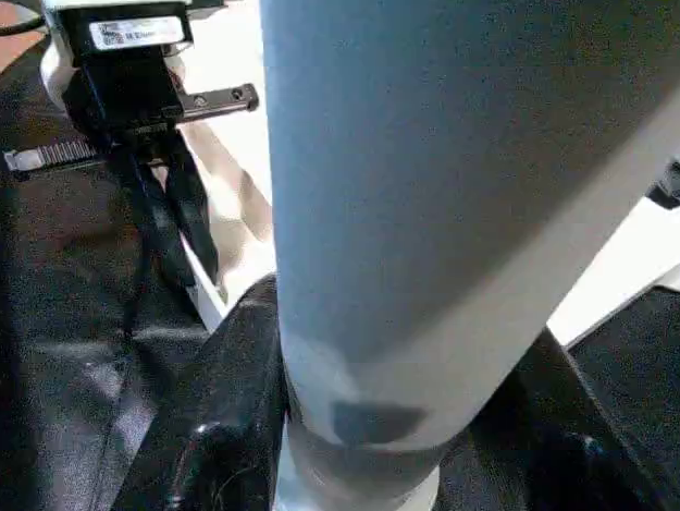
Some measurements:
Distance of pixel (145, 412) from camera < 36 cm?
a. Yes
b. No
a
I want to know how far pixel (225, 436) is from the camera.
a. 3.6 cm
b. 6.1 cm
b
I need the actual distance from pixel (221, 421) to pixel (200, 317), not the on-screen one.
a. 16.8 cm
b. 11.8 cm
a
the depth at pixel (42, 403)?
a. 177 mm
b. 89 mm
a
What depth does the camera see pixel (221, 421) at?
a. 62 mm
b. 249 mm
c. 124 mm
a
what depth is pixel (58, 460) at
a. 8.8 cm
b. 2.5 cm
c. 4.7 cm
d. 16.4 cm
d
